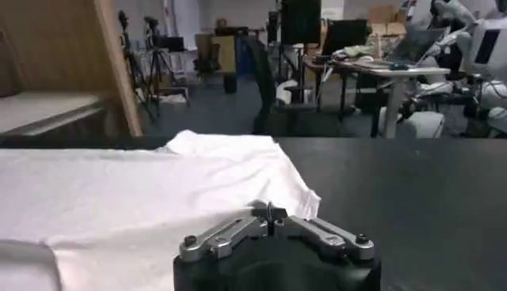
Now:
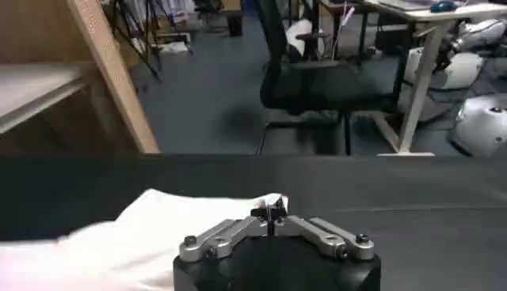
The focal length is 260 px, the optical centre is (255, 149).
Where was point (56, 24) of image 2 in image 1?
[84, 62]
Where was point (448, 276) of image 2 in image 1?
[367, 176]
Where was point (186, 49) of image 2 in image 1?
[184, 101]
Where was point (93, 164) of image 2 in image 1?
[125, 139]
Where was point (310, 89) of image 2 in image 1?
[295, 129]
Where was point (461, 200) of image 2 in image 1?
[384, 151]
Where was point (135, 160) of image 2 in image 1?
[157, 137]
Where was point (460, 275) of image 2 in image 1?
[374, 176]
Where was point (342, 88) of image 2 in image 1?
[323, 130]
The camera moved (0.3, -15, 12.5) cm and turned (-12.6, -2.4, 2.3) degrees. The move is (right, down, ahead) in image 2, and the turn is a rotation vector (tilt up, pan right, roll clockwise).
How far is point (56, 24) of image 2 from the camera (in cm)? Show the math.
Match in image 1: (84, 62)
Lens distortion: small
With the camera's turn undone = (84, 62) rotated by (12.6, 2.4, -2.3) degrees = (78, 3)
Parallax in x = 78 - 56 = 22 px
Pixels from centre = 78 - 255 = -177 px
Depth = (focal length × move right - pixels from centre × move ahead) / parallax = (260 × 0.3 - (-177) × 12.5) / 22 = (78 - (-2212.5)) / 22 = 2290.5 / 22 = 104.1 cm
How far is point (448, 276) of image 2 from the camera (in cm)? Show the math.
Match in image 1: (367, 176)
Lens distortion: small
With the camera's turn undone = (367, 176) rotated by (12.6, 2.4, -2.3) degrees = (380, 114)
Parallax in y = 114 - 276 = -162 px
Pixels from centre = 114 - 149 = -35 px
Depth = (focal length × move down - pixels from centre × move ahead) / parallax = (260 × (-15) - (-35) × 12.5) / (-162) = (-3900 - (-437.5)) / (-162) = -3462.5 / (-162) = 21.4 cm
